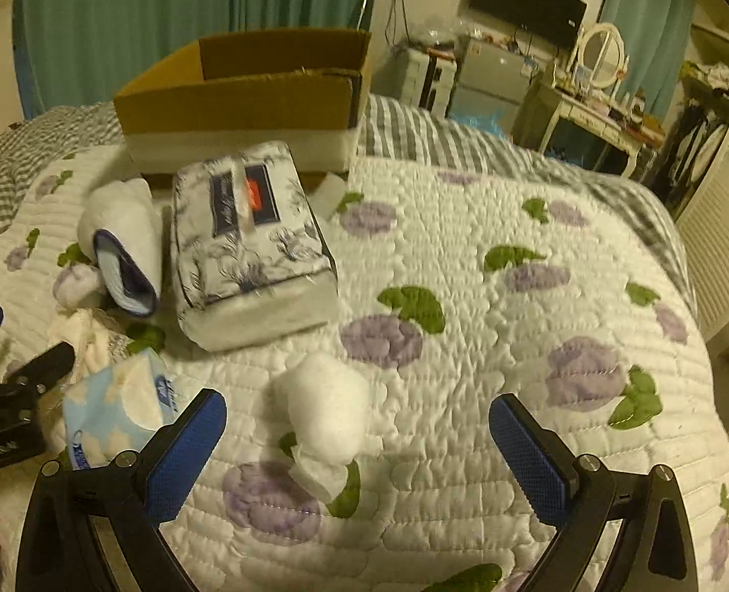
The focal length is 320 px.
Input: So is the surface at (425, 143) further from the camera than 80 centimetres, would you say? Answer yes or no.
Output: No.
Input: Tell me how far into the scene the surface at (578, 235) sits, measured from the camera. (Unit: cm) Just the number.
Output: 22.8
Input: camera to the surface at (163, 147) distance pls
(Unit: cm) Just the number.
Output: 20.7
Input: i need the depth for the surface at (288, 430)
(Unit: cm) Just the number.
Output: 14.1
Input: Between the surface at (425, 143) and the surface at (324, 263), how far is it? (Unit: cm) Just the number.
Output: 27.2
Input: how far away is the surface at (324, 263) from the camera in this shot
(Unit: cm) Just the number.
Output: 14.9
